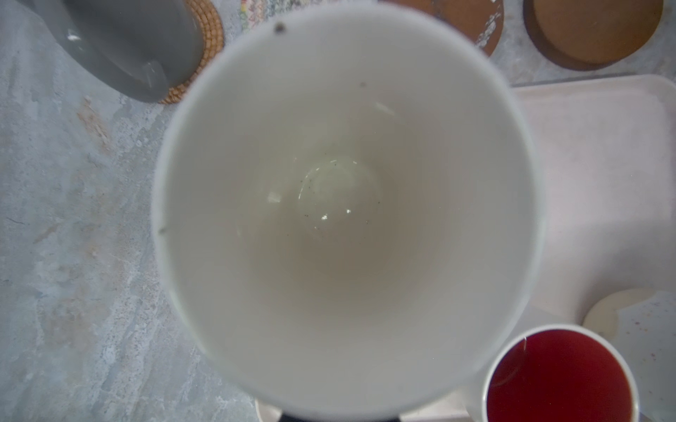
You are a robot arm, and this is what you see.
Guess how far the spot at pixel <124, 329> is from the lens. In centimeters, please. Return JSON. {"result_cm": 23}
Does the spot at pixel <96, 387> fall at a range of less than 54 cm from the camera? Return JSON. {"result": true}
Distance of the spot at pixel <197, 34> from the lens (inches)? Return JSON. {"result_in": 8}
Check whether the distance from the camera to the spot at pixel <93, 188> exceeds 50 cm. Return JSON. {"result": false}
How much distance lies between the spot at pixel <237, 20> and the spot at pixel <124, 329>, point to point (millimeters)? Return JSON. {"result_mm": 294}
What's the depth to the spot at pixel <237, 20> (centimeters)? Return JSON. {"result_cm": 22}
